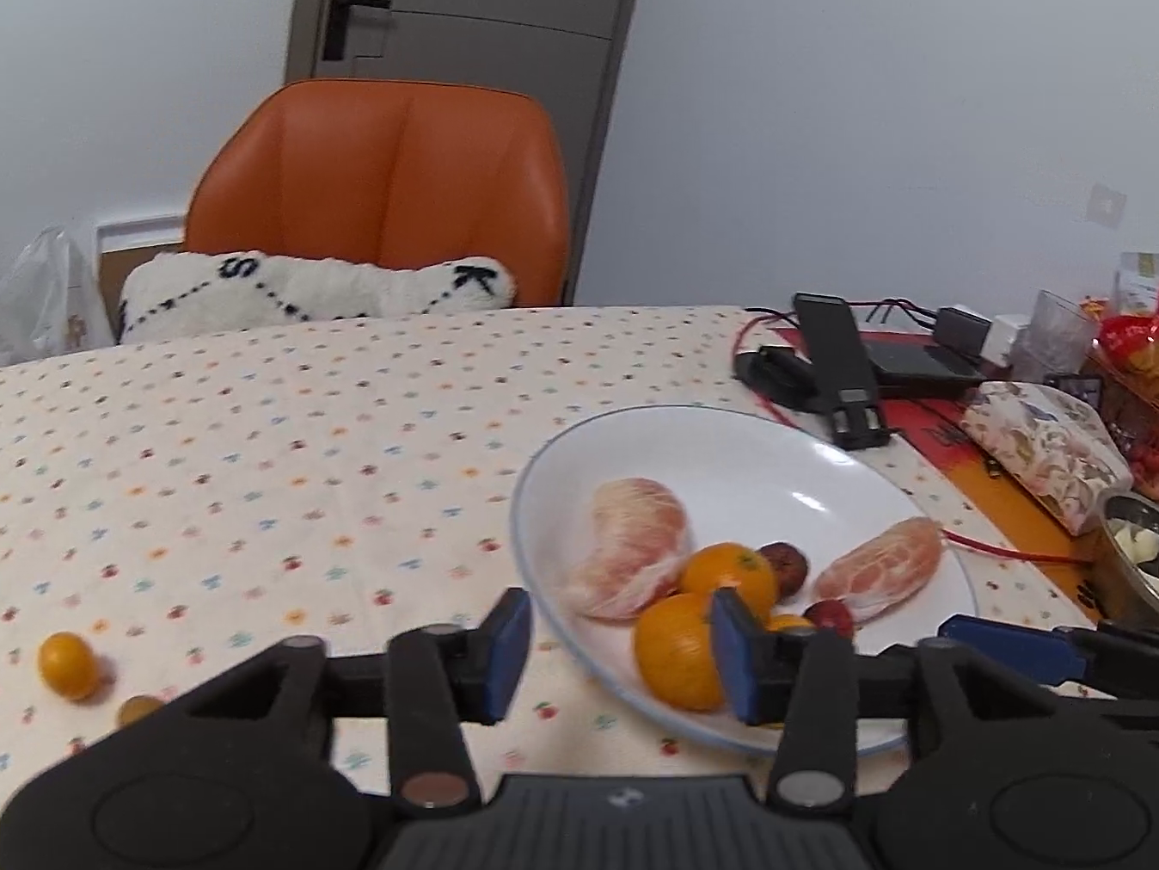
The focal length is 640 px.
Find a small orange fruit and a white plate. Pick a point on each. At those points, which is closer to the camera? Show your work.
Small orange fruit: at (725, 564), depth ≈ 24.1 cm
White plate: at (749, 478), depth ≈ 33.2 cm
Depths: 24.1 < 33.2
Answer: small orange fruit
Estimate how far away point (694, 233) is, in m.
1.397
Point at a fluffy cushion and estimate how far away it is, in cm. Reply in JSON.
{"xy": [180, 293], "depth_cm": 55.8}
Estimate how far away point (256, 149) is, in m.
0.610
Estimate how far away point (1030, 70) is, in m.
0.664
